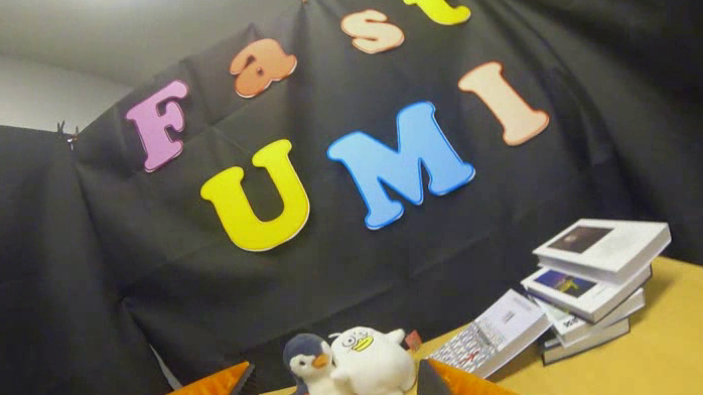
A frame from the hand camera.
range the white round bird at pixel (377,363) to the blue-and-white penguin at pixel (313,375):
12.7 centimetres
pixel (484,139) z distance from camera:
89.8 centimetres
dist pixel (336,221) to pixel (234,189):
33.5 centimetres
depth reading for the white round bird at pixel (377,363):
54.9 centimetres
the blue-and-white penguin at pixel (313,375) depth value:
54.6 centimetres
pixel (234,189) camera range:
96.7 centimetres
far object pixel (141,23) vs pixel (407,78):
Pixel (141,23)
